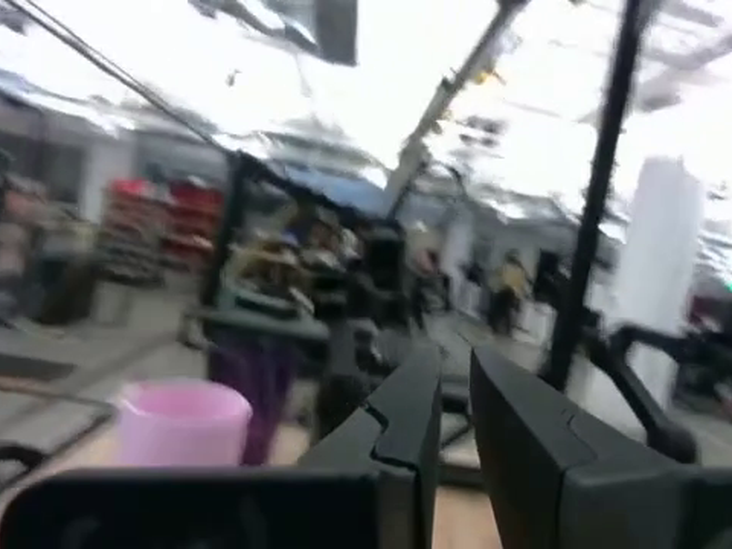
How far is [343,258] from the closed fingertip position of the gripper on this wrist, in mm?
501

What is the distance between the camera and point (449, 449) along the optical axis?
0.764 metres

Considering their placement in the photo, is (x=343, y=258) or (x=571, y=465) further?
(x=343, y=258)

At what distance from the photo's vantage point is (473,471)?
27.93 inches

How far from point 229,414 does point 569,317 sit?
0.579 m

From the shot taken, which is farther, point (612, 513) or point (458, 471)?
point (458, 471)

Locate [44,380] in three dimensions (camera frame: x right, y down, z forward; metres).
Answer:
(-1.473, 0.491, 2.400)

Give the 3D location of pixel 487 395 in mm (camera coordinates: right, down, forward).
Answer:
(21, 21, 84)

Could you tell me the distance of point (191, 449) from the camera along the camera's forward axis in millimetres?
339

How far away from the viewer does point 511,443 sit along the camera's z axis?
0.072 metres

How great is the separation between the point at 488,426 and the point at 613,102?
756 mm

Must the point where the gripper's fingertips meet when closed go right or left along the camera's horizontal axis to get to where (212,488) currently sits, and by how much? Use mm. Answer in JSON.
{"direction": "left", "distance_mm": 31}

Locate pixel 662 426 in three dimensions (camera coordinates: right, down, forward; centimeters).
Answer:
(53.7, 27.6, 84.2)

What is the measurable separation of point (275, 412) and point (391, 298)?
0.181m

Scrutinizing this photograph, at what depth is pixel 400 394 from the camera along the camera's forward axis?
79 millimetres

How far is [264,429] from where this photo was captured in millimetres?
478

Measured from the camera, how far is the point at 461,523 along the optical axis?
23.20 inches

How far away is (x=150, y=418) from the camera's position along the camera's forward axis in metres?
0.345

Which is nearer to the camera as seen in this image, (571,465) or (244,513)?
(244,513)

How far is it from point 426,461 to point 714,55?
4666mm

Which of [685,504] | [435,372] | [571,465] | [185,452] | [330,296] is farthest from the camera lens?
[330,296]

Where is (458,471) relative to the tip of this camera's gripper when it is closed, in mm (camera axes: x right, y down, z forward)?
(114, 266, 594)

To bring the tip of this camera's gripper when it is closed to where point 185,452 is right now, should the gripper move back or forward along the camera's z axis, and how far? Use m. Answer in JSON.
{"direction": "forward", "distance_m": 0.229}

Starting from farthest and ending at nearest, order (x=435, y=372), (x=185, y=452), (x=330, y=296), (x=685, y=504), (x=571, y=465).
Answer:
1. (x=330, y=296)
2. (x=185, y=452)
3. (x=435, y=372)
4. (x=571, y=465)
5. (x=685, y=504)

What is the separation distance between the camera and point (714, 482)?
32 mm

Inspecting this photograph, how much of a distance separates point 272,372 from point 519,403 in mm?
445

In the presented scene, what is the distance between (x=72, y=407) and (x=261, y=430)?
6.869 ft
